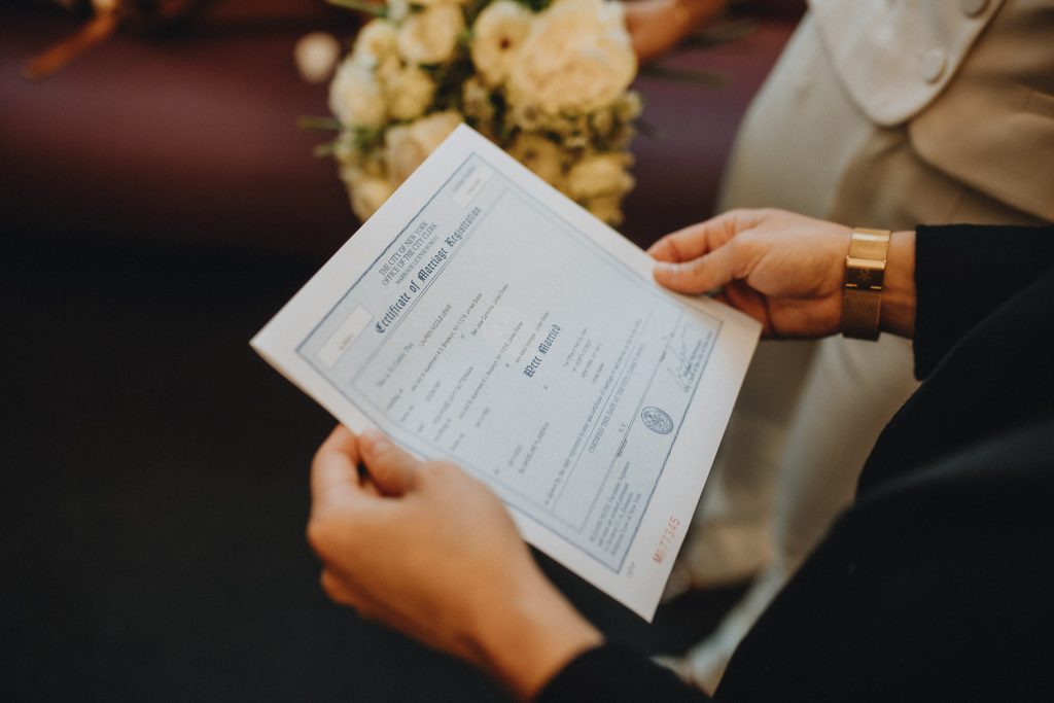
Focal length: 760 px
**Does the gold wristwatch at pixel (x=865, y=282) have a width larger than 0.055 meters?
(A) Yes
(B) No**
B

**What's the biggest dimension of the gold wristwatch at pixel (x=865, y=282)?
(A) 0.036 meters
(B) 0.072 meters
(C) 0.018 meters**
B

**How long is the certificate document at pixel (x=526, y=362) physically?
(A) 0.054 meters
(B) 0.247 meters
(C) 0.116 meters
(D) 0.025 meters**
B

**Along the viewing direction, how far away is the certificate document at pixel (x=526, y=362)?
(A) 0.751 meters
(B) 0.439 meters
(C) 1.285 meters
(D) 2.198 meters**
B

**What is the depth value of the gold wristwatch at pixel (x=865, y=282)?
(A) 0.501 meters
(B) 0.774 meters**
A

